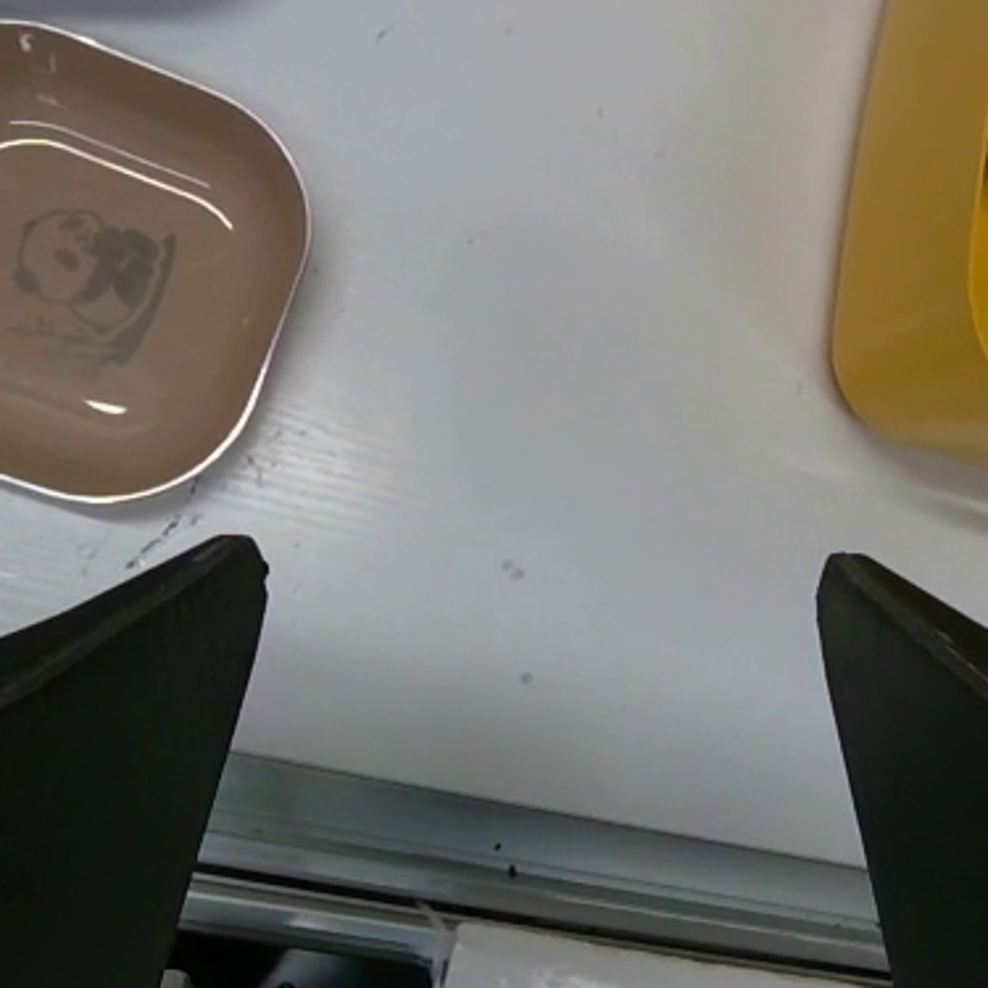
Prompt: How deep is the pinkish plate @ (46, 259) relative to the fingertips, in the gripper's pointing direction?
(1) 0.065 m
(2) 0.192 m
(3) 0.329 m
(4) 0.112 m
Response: (2) 0.192 m

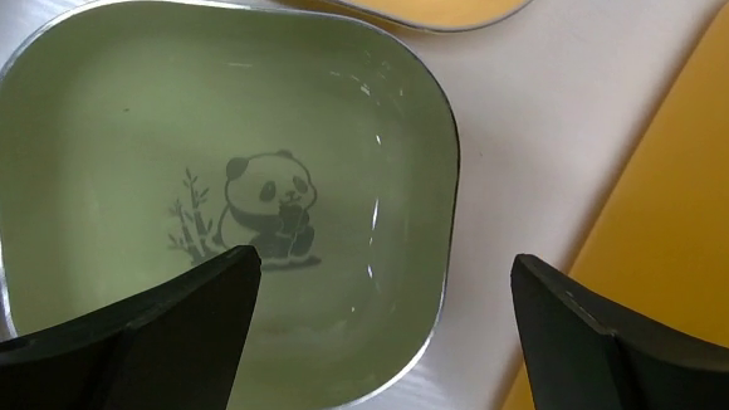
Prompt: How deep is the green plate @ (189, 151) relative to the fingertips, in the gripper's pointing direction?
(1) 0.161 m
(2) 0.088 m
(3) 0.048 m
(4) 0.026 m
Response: (3) 0.048 m

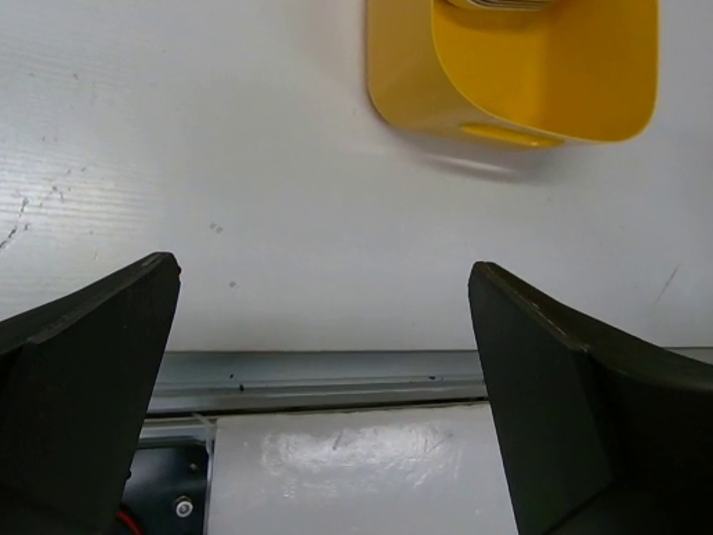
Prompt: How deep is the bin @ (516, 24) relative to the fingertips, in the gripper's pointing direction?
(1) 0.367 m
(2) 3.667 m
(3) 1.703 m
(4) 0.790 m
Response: (1) 0.367 m

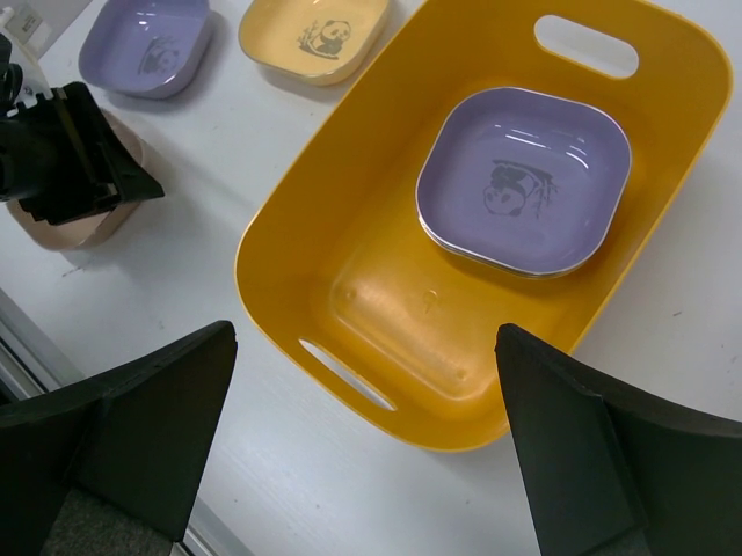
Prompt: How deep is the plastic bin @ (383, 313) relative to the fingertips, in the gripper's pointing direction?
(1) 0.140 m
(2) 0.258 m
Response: (1) 0.140 m

